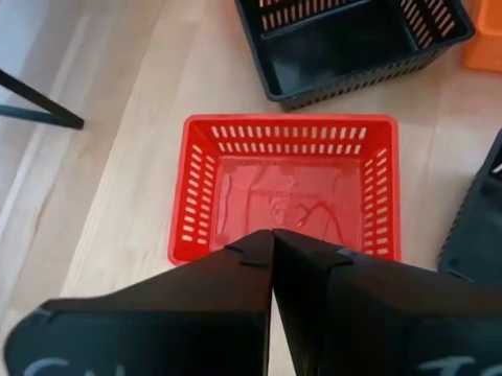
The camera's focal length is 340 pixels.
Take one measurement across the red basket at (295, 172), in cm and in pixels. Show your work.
Real size ≈ 14.7 cm
Edges: (176, 190), (398, 185)
Apparent size = √((398 - 176)² + (190 - 185)²) = 222 px
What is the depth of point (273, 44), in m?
0.318
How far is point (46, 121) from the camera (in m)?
0.340
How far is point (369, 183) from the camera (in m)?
0.258
